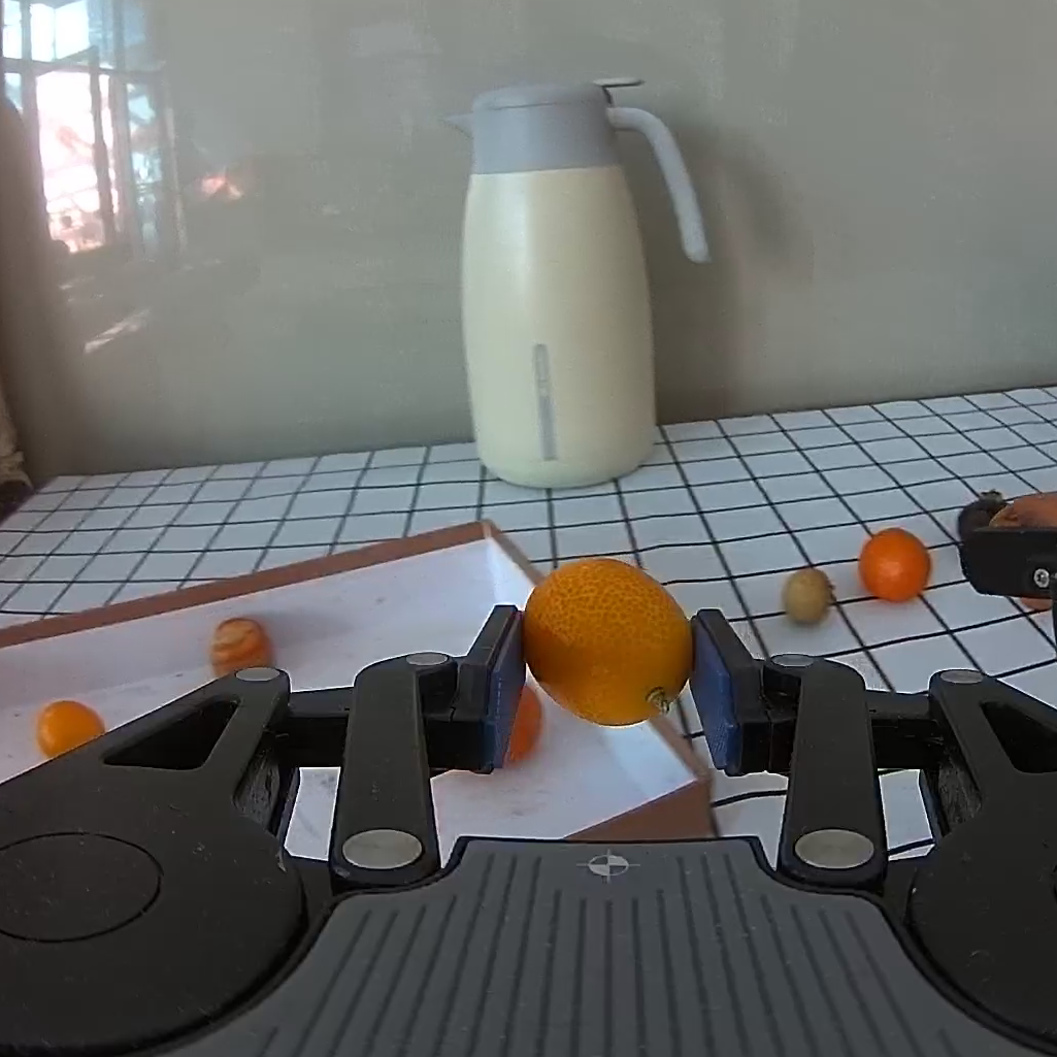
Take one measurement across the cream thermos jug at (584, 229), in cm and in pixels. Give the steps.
Physical size ≈ 27.4 cm
Endpoints: (582, 83), (588, 485)
Size in pixels = sqrt((588 - 582)^2 + (485 - 83)^2) = 402 px
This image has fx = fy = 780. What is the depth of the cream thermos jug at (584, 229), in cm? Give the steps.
Distance from the camera = focal length * physical size / size in pixels = 780 * 27.4 / 402 = 53.2 cm
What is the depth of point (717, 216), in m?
0.63
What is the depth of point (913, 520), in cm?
46.7
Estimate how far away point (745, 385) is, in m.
0.69
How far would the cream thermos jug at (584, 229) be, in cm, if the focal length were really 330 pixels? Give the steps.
Distance from the camera = focal length * physical size / size in pixels = 330 * 27.4 / 402 = 22.5 cm
